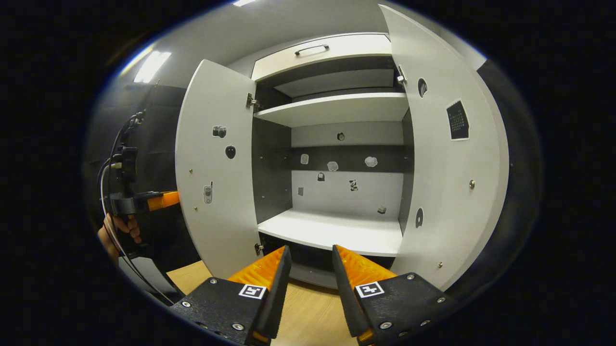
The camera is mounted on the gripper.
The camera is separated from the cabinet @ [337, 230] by 46.1 cm.
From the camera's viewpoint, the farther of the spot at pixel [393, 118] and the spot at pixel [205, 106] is the spot at pixel [393, 118].
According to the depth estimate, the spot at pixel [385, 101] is 29.6 cm from the camera.
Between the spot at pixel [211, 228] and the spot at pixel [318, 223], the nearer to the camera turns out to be the spot at pixel [211, 228].
